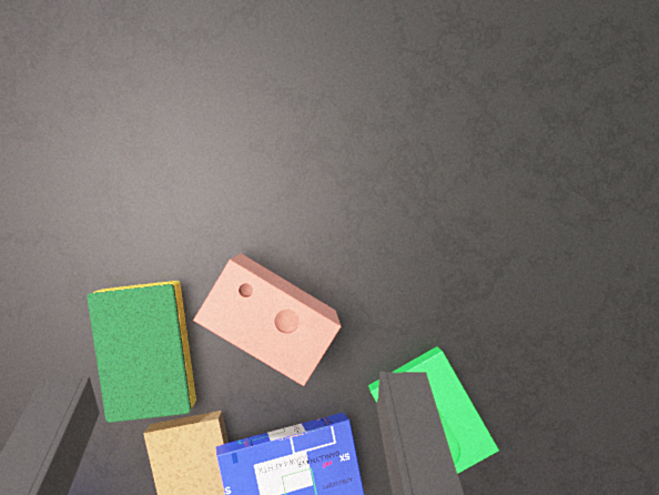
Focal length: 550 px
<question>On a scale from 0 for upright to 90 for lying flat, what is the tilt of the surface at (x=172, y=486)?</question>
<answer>90°</answer>
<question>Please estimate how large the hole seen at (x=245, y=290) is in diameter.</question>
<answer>10 mm</answer>
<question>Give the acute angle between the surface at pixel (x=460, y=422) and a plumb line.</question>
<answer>90°</answer>
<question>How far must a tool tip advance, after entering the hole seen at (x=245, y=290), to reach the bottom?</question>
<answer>10 mm</answer>
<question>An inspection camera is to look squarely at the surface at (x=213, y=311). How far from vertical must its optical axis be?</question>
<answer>0°</answer>
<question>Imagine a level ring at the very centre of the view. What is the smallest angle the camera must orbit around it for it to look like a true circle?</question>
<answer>4°</answer>
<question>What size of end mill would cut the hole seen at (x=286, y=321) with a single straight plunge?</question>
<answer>16 mm</answer>
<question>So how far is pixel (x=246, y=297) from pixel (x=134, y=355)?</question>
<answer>105 mm</answer>
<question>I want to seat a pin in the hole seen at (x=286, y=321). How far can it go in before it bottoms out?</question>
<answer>6 mm</answer>
